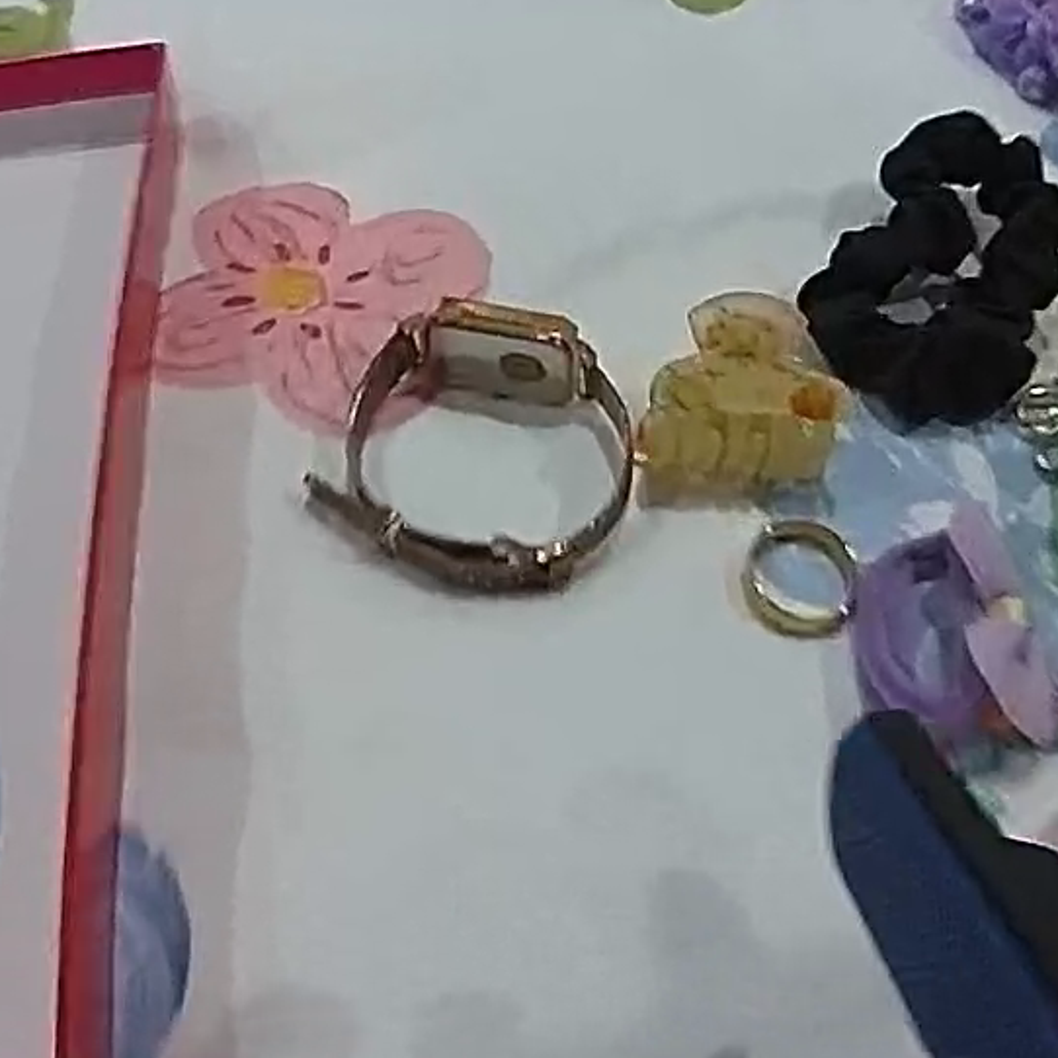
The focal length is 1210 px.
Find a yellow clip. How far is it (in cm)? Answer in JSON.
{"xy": [740, 412], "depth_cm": 22.5}
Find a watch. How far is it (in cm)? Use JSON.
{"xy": [492, 446], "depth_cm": 24.7}
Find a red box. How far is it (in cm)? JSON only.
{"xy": [100, 678], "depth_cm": 18.9}
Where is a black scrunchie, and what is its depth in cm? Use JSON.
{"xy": [947, 270], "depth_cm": 26.2}
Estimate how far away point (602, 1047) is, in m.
0.16
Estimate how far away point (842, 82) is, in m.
0.33
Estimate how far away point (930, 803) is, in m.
0.09
